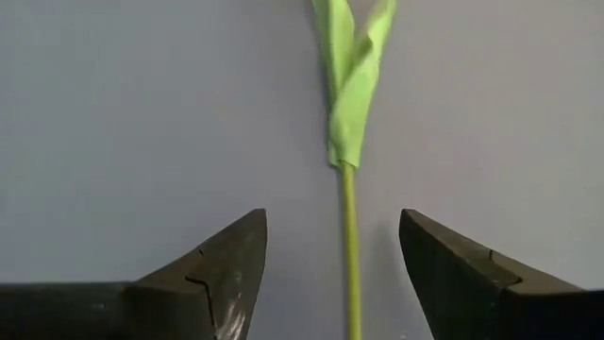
gripper-frame up/down to the stem at (349, 246) (cm; count down as positive) = 1.3
the leaf at (352, 76) side-to-side offset (cm; use signs: + is right) = 0.9
the stem at (349, 246) z-depth (cm) = 11.8
end effector to the leaf at (352, 76) axial (cm) = 4.2
